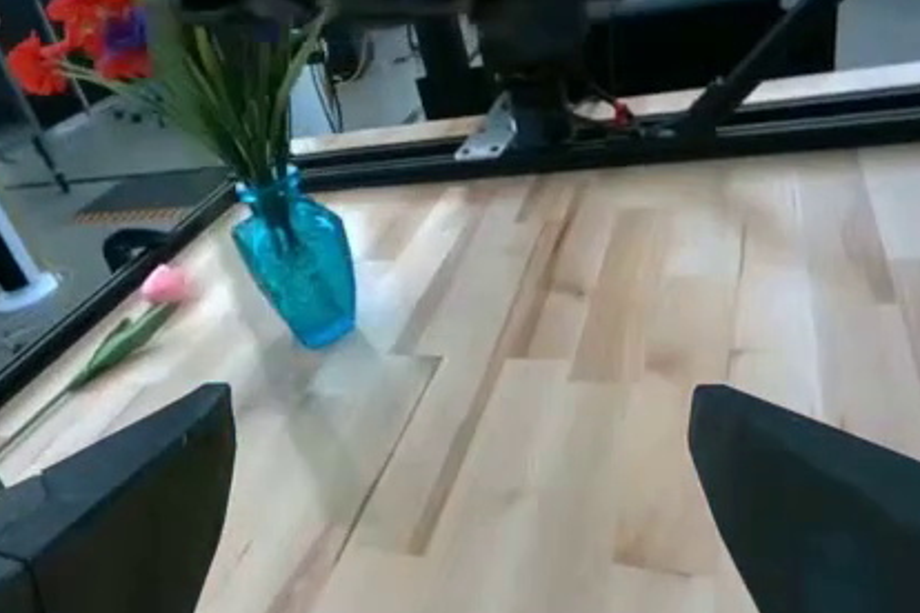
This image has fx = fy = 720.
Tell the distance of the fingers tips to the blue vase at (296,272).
The distance separating the blue vase at (296,272) from the fingertips is 0.411m.

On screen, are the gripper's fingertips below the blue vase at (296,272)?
Yes.

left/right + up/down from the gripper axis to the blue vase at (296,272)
The in-plane displacement from the gripper axis to the blue vase at (296,272) amounts to 0.086m left and 0.108m down.

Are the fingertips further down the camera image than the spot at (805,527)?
No.

